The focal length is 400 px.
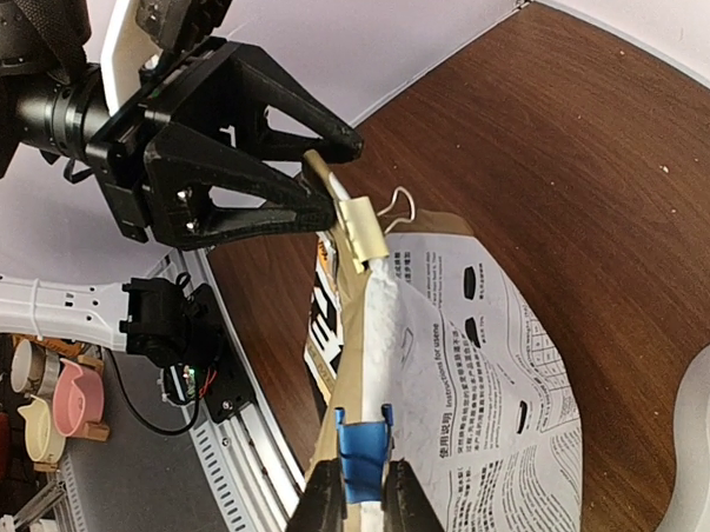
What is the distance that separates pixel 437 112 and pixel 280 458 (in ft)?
1.58

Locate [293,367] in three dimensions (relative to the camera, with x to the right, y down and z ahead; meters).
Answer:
(-0.070, 0.117, 0.445)

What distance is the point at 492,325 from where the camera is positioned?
21.6cm

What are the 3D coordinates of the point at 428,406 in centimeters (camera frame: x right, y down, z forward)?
(2.9, 5.6, 15.2)

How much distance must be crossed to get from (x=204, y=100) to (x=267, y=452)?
38.2cm

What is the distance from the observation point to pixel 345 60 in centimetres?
54.6

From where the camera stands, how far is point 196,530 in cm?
40.1

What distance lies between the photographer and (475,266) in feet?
0.70

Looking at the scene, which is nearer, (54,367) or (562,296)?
(562,296)

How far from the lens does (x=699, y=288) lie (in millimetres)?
291

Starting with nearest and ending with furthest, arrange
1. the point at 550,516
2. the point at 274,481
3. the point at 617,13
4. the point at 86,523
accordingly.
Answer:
1. the point at 550,516
2. the point at 274,481
3. the point at 617,13
4. the point at 86,523

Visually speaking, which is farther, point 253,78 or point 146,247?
point 146,247

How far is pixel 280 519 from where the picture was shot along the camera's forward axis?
1.219ft

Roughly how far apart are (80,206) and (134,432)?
13.60 inches

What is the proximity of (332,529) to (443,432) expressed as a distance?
100mm

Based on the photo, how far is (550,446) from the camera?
0.21 metres

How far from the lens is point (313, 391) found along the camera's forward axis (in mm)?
402

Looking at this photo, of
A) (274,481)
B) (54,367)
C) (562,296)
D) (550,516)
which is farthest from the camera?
(54,367)

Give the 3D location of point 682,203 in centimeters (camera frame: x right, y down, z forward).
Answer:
(35.4, -6.8, 32.8)

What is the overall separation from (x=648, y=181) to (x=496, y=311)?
304 mm

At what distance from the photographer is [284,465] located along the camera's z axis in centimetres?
39.8

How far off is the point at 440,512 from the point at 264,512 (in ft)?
1.07

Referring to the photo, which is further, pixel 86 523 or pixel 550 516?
pixel 86 523
